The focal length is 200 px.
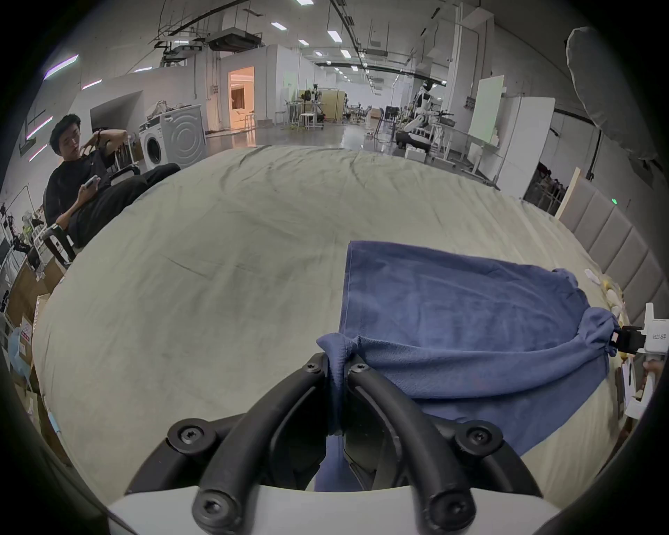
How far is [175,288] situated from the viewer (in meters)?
0.205

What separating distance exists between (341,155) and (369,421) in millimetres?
770

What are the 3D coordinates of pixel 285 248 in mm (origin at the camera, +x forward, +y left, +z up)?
(272, 69, 28)

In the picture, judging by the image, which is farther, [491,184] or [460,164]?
[460,164]

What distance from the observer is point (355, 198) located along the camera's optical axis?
39.8 centimetres

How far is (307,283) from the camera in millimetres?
231

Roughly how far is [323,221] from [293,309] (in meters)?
0.173

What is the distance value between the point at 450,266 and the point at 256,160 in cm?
66.5

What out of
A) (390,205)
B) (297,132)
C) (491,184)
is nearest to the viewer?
(390,205)

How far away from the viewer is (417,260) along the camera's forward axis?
26.3 centimetres

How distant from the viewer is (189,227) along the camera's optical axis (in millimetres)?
298

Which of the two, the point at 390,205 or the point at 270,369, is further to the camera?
the point at 390,205

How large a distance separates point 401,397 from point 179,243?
0.363 m

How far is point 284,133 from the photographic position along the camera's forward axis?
4.040 meters

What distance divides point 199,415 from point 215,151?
14.675 feet

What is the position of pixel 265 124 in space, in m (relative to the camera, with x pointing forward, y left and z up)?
(5.092, 2.251, 4.658)

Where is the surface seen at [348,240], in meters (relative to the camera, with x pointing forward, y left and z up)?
(0.294, -0.021, 0.042)

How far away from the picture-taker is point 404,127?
10.032 ft

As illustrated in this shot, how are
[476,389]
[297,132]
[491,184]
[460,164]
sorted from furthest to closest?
[297,132] > [460,164] > [491,184] > [476,389]

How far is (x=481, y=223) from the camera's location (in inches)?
15.49

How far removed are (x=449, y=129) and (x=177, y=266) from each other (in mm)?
4496

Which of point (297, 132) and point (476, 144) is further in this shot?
point (297, 132)

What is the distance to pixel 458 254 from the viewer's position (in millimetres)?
272
